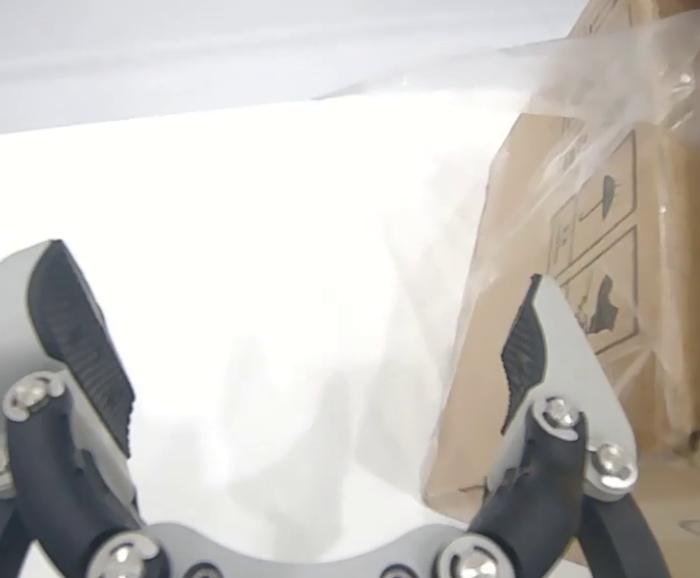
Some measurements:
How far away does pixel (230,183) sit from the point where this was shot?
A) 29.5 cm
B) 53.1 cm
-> A) 29.5 cm
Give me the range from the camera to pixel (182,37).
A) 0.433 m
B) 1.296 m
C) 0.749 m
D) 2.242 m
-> B) 1.296 m
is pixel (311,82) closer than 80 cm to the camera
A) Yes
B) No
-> B) No
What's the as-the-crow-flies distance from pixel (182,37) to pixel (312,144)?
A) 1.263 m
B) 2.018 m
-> A) 1.263 m
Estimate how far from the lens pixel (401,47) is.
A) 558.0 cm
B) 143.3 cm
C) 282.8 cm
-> B) 143.3 cm
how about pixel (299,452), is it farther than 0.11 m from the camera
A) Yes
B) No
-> A) Yes
